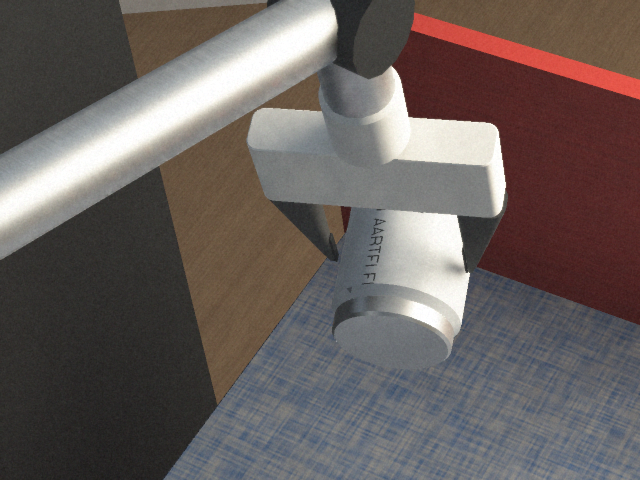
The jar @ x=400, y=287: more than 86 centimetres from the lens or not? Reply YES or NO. YES
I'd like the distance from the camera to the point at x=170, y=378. 204.4 centimetres
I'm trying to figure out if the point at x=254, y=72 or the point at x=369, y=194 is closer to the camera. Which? The point at x=254, y=72
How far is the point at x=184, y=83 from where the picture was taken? 89.3 centimetres
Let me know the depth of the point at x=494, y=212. 110.7 centimetres
